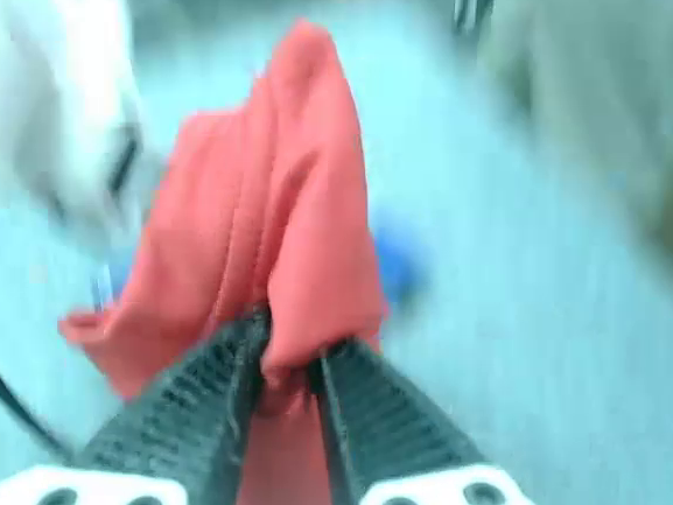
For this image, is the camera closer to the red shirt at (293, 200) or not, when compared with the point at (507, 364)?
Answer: yes
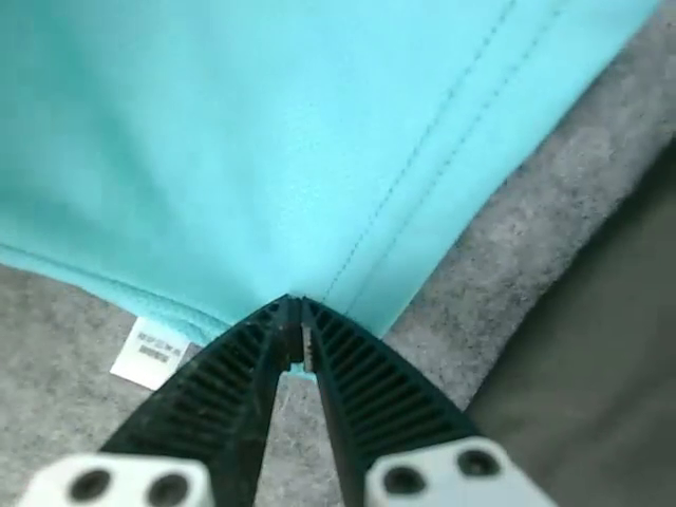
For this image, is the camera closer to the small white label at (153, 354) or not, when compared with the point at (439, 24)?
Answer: no
